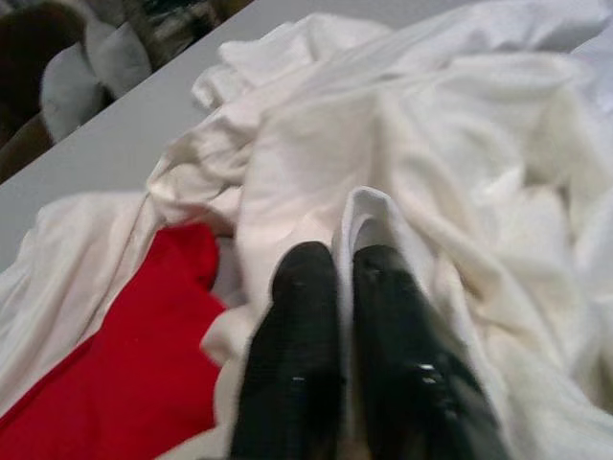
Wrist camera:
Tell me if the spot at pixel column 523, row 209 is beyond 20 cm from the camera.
no

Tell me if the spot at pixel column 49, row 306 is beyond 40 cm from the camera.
no

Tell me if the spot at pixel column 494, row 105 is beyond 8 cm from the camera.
yes

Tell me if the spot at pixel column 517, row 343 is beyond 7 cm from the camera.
yes

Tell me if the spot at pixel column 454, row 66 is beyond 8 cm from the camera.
yes

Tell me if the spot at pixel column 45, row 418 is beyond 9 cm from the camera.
yes

